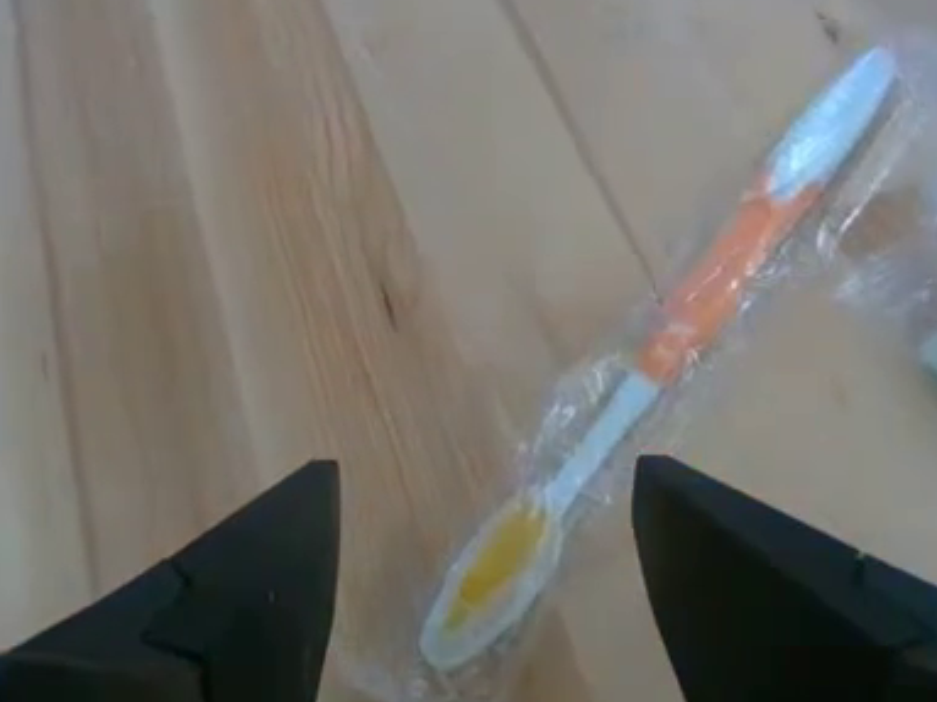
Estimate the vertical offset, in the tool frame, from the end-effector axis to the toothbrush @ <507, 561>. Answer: Down: 3 cm
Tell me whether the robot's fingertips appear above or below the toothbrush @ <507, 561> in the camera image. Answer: Above
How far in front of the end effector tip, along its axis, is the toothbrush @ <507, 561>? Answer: 2 cm
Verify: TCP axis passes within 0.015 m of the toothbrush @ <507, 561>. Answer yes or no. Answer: No
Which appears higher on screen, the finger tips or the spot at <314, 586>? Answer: The finger tips
